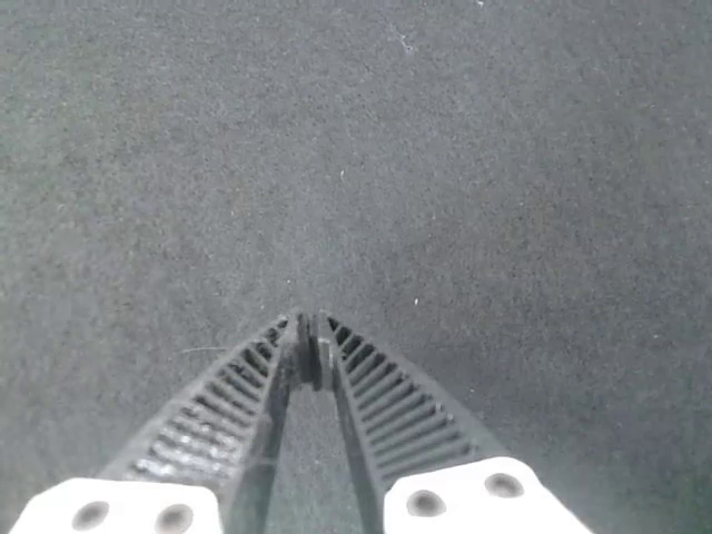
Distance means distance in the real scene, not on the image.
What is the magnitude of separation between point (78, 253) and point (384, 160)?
0.352ft

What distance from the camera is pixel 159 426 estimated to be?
0.288ft

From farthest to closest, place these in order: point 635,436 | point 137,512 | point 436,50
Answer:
1. point 436,50
2. point 635,436
3. point 137,512

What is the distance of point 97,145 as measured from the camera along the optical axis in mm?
176

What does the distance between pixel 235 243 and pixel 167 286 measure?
0.026 meters

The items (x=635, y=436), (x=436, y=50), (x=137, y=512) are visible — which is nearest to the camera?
(x=137, y=512)

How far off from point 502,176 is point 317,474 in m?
0.108

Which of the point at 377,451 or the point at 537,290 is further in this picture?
the point at 537,290

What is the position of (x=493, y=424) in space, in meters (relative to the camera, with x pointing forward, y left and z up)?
(0.149, -0.042, -0.048)

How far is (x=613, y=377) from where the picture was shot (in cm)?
14.7

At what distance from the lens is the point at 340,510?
0.150m

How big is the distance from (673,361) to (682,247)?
3.3 cm

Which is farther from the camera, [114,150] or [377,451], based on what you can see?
[114,150]

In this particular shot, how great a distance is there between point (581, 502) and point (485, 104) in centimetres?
12.2

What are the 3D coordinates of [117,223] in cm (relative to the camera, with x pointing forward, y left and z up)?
(17.1, 7.8, 1.2)

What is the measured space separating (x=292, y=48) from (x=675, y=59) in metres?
0.123

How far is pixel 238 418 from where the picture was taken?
0.091m

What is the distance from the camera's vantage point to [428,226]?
15.9 cm

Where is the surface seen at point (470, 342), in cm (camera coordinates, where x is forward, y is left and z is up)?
(15.3, -3.6, -2.5)

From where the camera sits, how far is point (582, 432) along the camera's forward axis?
0.477ft

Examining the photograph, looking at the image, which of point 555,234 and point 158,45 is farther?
point 158,45

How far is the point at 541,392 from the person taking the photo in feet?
0.487

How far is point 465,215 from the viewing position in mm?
158
